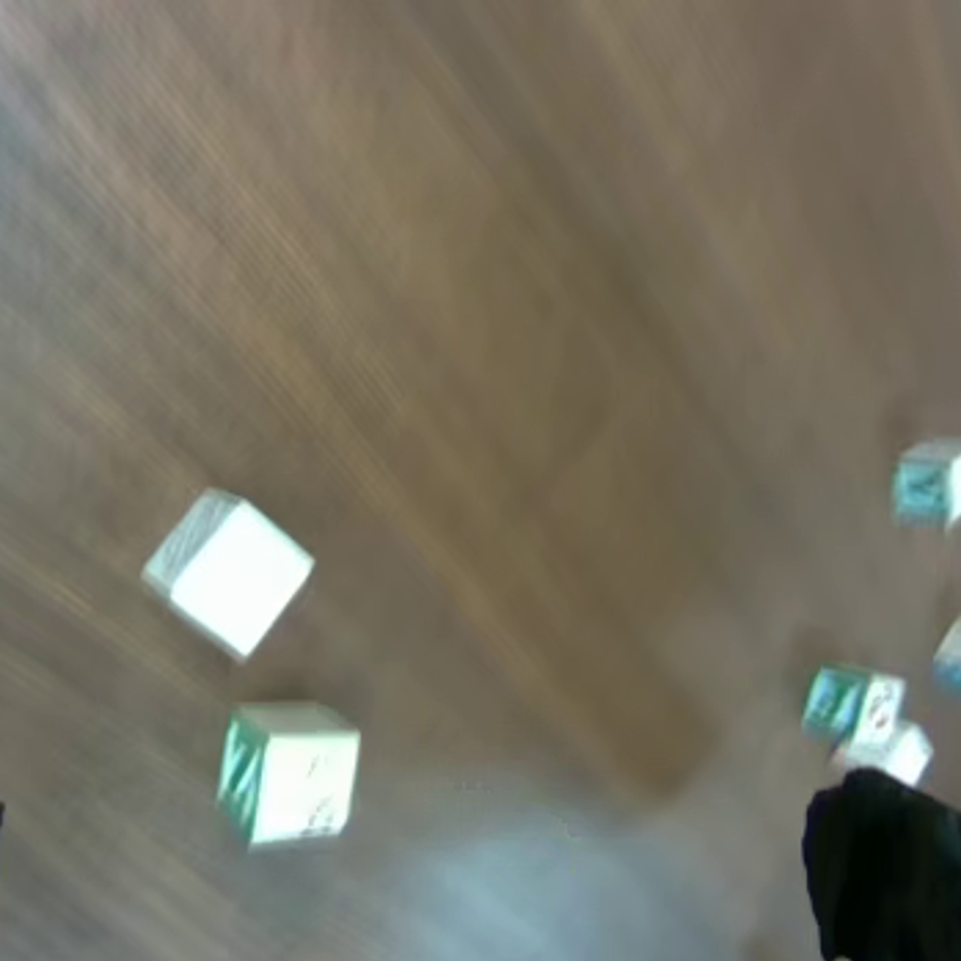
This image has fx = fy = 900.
Q1. On which side, left or right, of the fingers is the cat cube at <229, 565>?
A1. Left.

Q2. Estimate how far from the lens the cat cube at <229, 565> is. I need it in millimetres.
A2. About 237 mm.

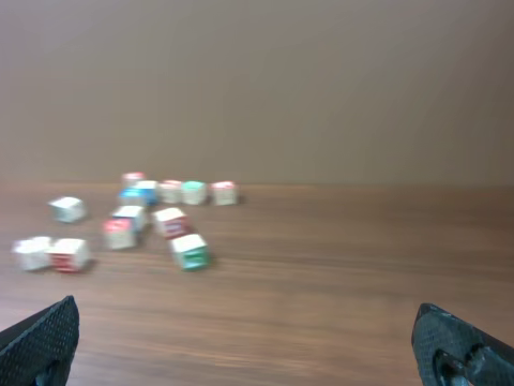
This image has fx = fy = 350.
Q3. On which side, left or right, of the fingers is the cat cube at <70, 253>?
A3. Left.

Q4. Estimate how far from the lens the cat cube at <70, 253> is. I need it in millimetres.
A4. About 422 mm.

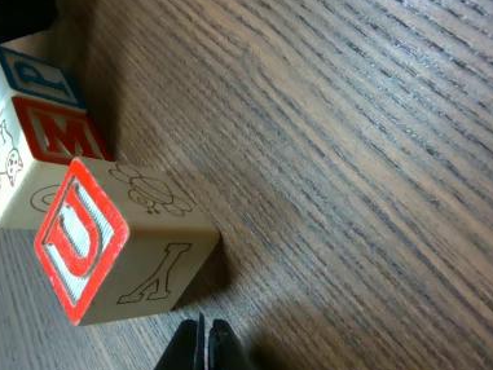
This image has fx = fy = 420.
Q5. On which side, left or right, of the fingers is the cat cube at <127, 236>?
A5. Left.

Q6. Estimate how far from the lens the cat cube at <127, 236> is. I need it in millimetres.
A6. About 87 mm.

